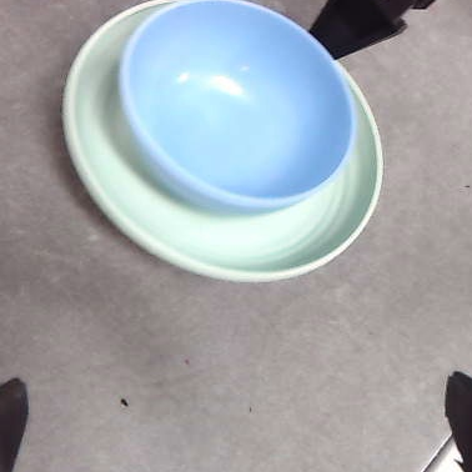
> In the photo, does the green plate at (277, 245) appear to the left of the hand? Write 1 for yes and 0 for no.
0
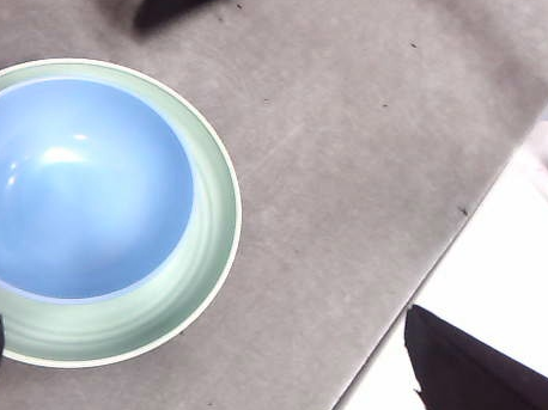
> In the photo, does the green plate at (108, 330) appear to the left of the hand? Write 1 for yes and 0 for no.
1
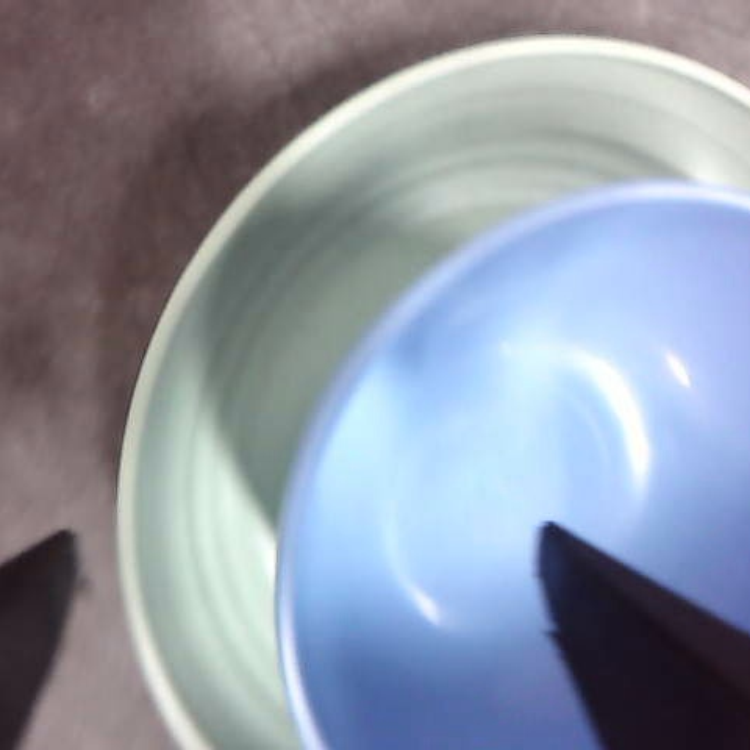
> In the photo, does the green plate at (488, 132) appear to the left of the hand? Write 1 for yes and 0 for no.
0
